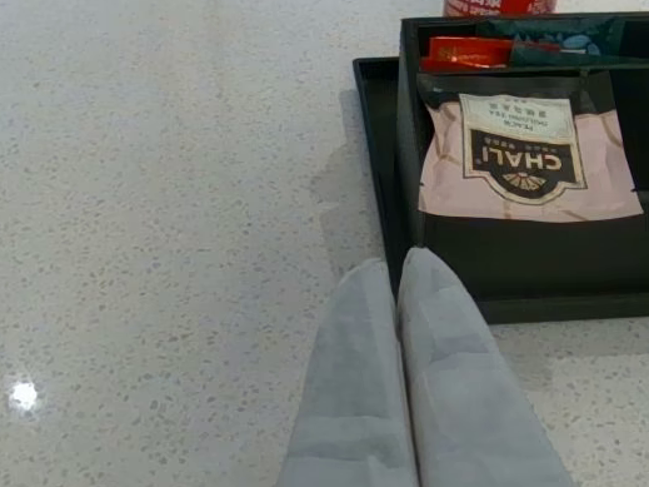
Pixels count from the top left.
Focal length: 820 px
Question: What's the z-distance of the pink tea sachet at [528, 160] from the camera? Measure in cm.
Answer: Around 34.4 cm

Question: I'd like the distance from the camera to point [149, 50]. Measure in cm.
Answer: Around 58.6 cm

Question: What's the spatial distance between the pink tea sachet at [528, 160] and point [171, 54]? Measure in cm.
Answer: Around 31.9 cm

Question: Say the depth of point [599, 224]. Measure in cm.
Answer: Around 33.3 cm

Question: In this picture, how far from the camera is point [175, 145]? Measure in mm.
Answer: Around 493 mm

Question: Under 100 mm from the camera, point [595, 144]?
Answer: No

